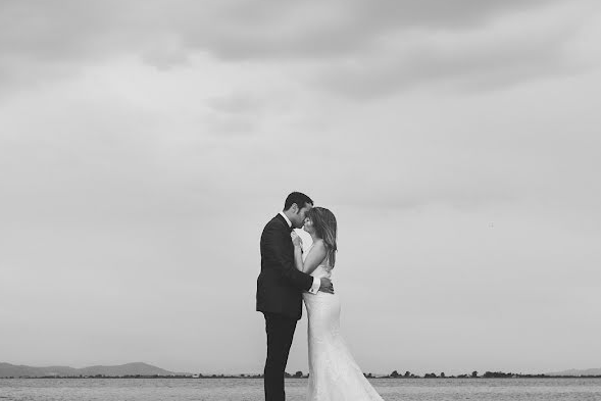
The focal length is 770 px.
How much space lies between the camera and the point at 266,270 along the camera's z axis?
9627 mm

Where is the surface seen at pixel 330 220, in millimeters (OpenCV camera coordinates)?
(384, 267, 9867)

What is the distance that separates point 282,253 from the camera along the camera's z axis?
9580 millimetres

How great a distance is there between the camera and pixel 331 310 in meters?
10.2

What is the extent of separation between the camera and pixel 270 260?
9570 millimetres

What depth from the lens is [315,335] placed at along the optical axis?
10.2 m

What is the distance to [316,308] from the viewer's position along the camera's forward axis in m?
10.1

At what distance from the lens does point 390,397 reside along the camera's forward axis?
75.1m

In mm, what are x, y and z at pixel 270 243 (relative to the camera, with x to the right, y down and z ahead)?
(-365, 538, 9578)

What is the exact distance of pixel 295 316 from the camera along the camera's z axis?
9.71 m

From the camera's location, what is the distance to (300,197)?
32.3 ft
